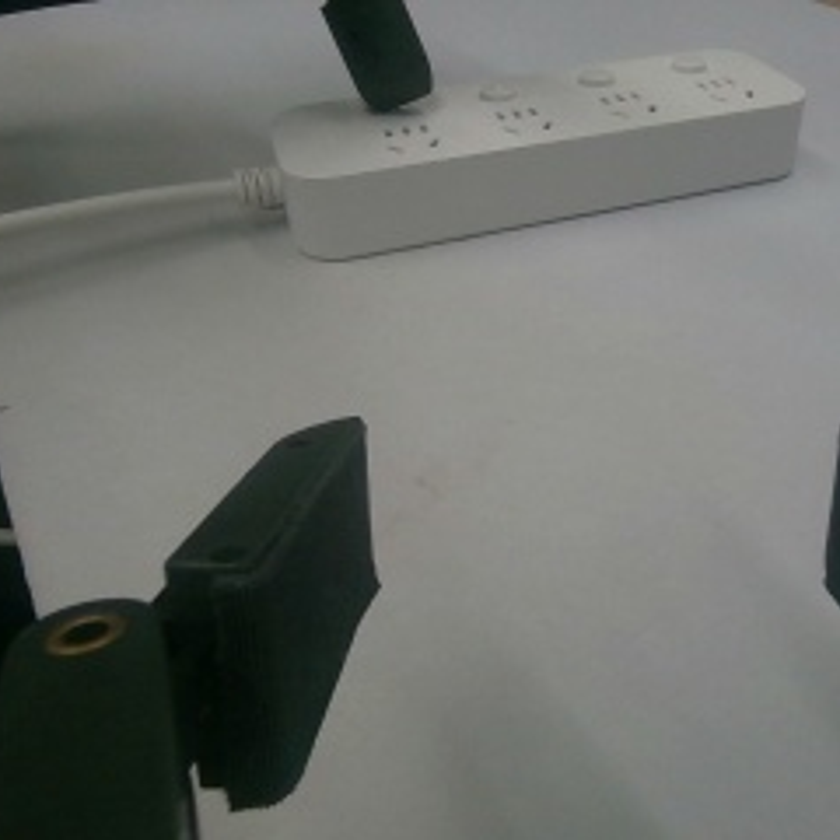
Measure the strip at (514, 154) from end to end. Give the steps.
Physical span ~ 19.0 cm
Edge pixels: (290, 188), (799, 113)
Span in pixels = sqrt((799 - 290)**2 + (188 - 113)**2) = 514 px
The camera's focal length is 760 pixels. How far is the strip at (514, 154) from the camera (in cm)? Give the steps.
Distance from the camera = focal length * physical span / span in pixels = 760 * 19.0 / 514 = 28.1 cm
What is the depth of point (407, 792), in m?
0.133
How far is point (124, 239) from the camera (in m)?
0.274
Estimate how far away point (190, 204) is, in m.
0.294
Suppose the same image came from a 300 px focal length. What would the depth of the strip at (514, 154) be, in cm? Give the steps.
Distance from the camera = focal length * physical span / span in pixels = 300 * 19.0 / 514 = 11.1 cm
